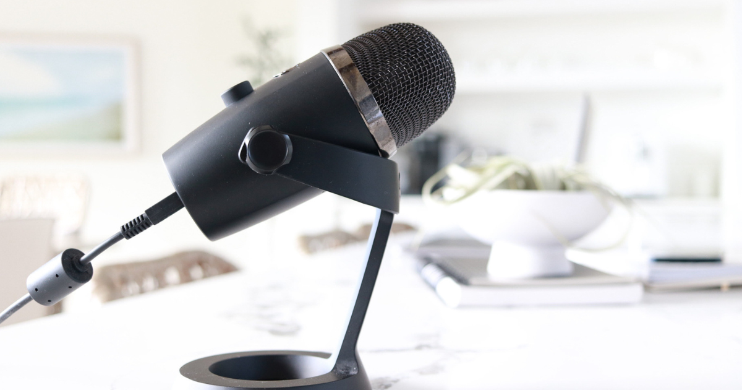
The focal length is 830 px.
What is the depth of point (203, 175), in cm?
37.1
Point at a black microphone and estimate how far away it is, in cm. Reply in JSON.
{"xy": [316, 110], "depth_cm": 36.4}
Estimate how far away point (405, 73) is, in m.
0.377
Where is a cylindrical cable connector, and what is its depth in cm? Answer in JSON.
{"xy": [59, 278], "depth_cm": 37.5}
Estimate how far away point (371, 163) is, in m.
0.370
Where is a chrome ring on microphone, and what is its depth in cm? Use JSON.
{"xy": [362, 99], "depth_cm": 36.3}
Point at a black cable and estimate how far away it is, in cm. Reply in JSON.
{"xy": [101, 248], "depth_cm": 37.0}
